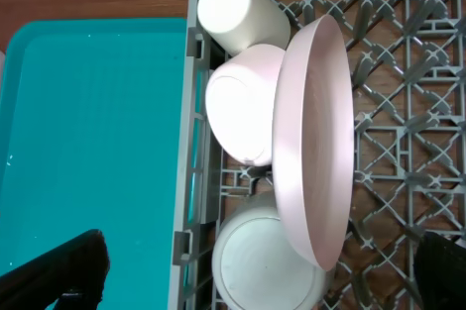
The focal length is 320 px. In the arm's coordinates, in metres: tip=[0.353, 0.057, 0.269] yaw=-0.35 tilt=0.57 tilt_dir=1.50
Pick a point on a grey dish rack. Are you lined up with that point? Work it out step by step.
Grey dish rack: at (459, 22)
Going straight down, the gripper lands at: (287, 212)
Offset right in the picture ≈ 0.167 m
Offset up in the picture ≈ 0.177 m
Picture right, in the arm's axes = (cos(yaw), sin(yaw)) = (cos(-0.35), sin(-0.35)) = (0.939, -0.343)
Picture up, in the arm's axes = (-sin(yaw), cos(yaw)) = (0.343, 0.939)
Move = offset right × picture right + offset up × picture up = 0.167 × (0.939, -0.343) + 0.177 × (0.343, 0.939) = (0.218, 0.109) m
Goal = tip + move = (0.353, 0.057) + (0.218, 0.109) = (0.571, 0.166) m
Length of the move = √(0.218² + 0.109²) = 0.244 m
Lined up (within 0.02 m)? 0.244 ≥ 0.02, so no
